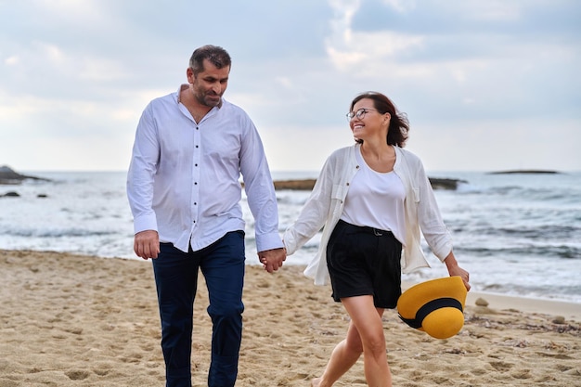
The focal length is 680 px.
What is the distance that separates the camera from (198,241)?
360 cm

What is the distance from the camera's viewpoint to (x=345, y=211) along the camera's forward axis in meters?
3.89

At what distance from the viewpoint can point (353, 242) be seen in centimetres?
378

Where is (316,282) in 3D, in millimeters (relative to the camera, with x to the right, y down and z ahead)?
(160, 539, 4105)

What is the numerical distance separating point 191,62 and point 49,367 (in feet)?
9.47

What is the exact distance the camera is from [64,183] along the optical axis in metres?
72.9

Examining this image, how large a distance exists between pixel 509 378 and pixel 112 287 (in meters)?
5.88

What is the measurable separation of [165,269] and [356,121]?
139 cm

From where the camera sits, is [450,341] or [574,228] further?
[574,228]

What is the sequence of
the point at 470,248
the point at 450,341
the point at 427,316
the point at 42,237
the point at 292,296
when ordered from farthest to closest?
the point at 42,237 → the point at 470,248 → the point at 292,296 → the point at 450,341 → the point at 427,316

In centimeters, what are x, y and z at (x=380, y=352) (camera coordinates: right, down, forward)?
(48, 84, 361)

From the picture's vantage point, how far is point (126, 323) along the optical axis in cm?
709

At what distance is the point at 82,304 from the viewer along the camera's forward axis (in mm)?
8094

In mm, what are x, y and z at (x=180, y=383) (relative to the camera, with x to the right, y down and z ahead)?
(-616, 1066, 3805)

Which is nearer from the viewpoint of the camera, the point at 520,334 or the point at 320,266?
the point at 320,266

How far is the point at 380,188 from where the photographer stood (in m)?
3.86

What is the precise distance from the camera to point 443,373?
17.3 ft

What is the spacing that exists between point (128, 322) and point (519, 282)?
21.4ft

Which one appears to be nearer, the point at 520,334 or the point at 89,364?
the point at 89,364

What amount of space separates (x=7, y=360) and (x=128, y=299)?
3.14m

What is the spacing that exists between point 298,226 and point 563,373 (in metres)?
2.70

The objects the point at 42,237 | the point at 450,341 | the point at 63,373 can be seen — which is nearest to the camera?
the point at 63,373

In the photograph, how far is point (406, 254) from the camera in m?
4.05
